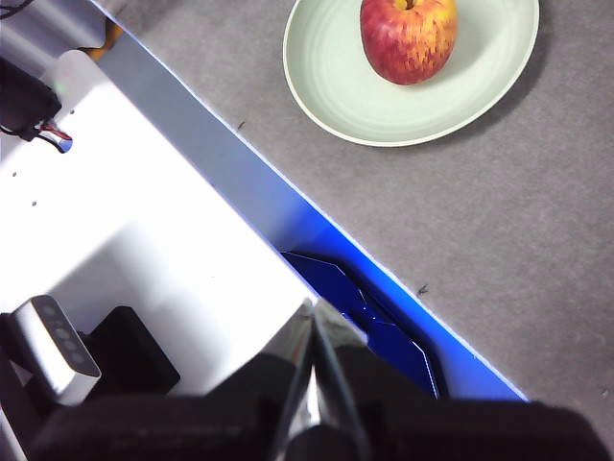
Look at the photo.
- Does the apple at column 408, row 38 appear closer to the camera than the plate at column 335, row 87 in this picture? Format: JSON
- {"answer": true}
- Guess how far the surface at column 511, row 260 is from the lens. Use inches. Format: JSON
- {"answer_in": 12.0}
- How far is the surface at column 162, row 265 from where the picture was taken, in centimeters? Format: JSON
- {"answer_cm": 38.3}
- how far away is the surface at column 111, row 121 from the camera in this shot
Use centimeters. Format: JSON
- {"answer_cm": 44.1}
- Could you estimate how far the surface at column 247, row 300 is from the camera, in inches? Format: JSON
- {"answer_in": 13.9}
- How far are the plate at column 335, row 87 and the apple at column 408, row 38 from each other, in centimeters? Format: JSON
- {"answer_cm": 9.4}
